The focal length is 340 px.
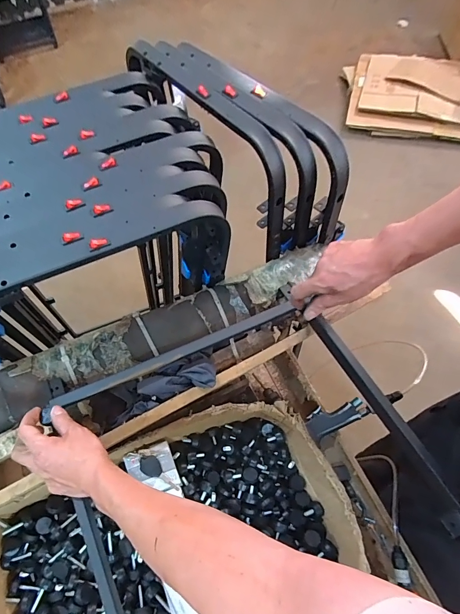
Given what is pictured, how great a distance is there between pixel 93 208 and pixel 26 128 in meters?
0.27

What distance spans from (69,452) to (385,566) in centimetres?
62.1

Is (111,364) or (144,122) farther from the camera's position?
(144,122)

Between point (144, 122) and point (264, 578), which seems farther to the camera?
point (144, 122)

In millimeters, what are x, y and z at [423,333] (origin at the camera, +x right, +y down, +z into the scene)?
(811, 156, 1601)

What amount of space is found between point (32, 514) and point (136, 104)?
0.77 metres

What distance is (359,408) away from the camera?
0.70 meters

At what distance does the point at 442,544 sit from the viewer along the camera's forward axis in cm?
50.2

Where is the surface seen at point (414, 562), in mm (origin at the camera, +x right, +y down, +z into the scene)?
(335, 476, 582)

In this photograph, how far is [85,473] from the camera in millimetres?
371

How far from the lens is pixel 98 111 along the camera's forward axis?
0.66 meters

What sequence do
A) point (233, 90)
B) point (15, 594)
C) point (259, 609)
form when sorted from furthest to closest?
1. point (233, 90)
2. point (15, 594)
3. point (259, 609)

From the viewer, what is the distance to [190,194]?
0.55 metres

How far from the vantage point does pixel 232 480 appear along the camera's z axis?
0.58 m

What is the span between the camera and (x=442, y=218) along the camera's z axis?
1.611 feet

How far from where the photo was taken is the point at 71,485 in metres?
0.39

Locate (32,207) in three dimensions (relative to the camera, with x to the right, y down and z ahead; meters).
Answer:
(-0.297, -0.136, 0.515)

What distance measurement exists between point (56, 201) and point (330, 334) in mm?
477

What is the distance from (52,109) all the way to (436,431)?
84.8 cm

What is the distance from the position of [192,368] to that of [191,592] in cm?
34.8

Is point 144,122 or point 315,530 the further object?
point 144,122

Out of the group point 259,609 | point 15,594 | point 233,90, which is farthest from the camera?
point 233,90

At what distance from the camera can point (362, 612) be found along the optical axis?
19.6 centimetres
